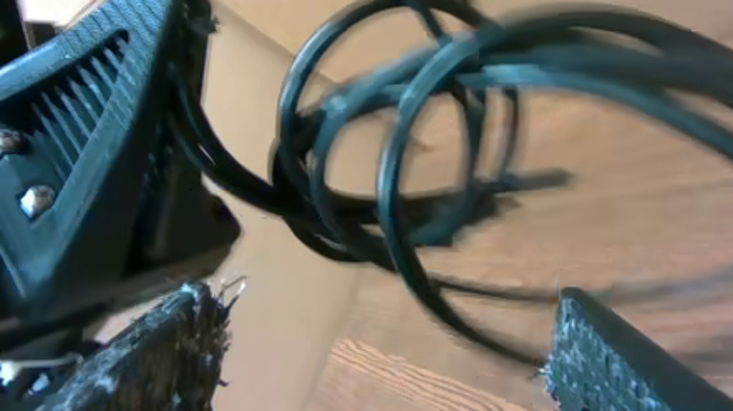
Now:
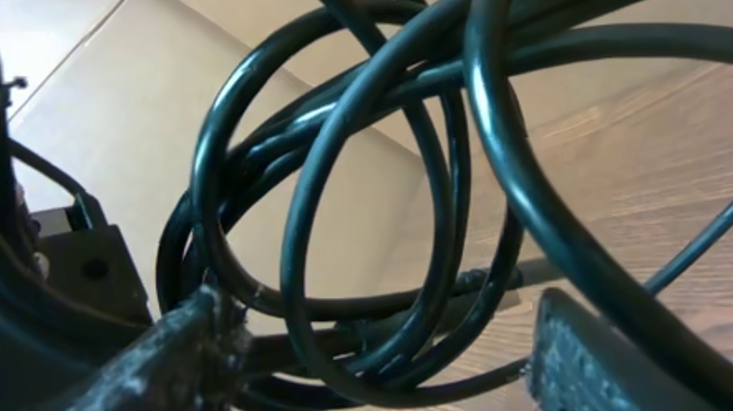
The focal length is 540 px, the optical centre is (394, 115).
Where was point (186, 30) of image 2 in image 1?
hidden
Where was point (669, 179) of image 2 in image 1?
[657, 164]
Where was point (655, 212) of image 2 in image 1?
[643, 195]
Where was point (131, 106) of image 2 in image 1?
hidden
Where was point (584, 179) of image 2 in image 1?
[575, 163]
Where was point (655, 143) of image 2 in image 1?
[645, 129]
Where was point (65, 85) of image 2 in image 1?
hidden
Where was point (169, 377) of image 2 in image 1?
on the gripper
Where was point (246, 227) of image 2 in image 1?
hidden
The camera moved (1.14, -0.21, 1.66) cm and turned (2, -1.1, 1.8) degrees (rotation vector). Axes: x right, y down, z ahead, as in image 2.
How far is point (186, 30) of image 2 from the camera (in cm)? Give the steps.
Match in image 1: hidden, so can't triangulate
Depth by eye ≈ 100.6 cm
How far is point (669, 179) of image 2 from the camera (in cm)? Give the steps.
Match in image 1: (657, 164)
Lens distortion: small
Without the rotation = (657, 164) rotated by (-2, 1.1, -1.8) degrees = (673, 175)
Parallax in x = 673 - 669 = 4 px, too small to triangulate
Depth by eye ≈ 49.3 cm
